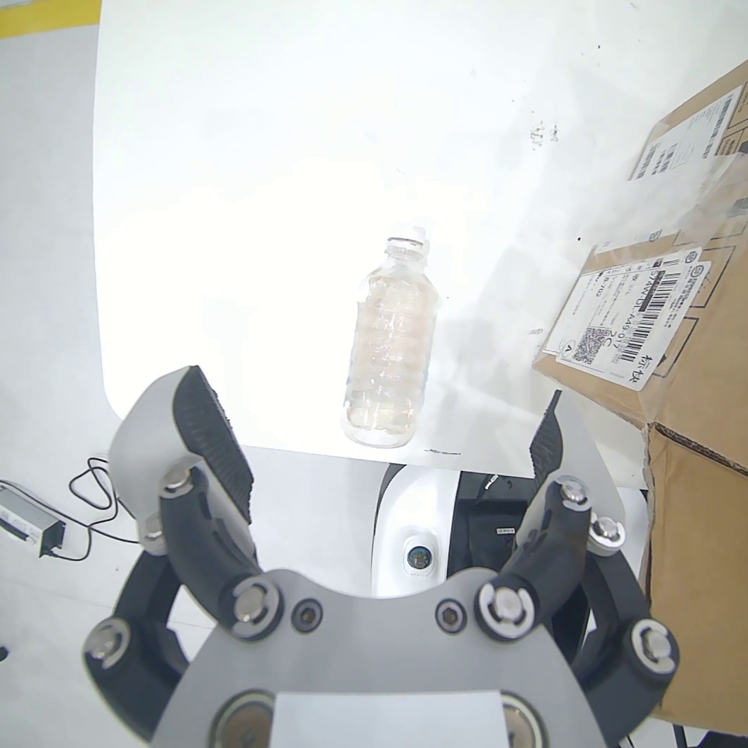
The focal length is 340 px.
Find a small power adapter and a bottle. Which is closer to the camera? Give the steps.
Small power adapter: pixel (25, 520), depth: about 105.1 cm
Bottle: pixel (397, 299), depth: about 27.0 cm
Depths: 27.0 < 105.1
Closer: bottle
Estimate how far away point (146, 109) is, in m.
0.29
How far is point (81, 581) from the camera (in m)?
1.16
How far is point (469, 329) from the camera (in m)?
0.32
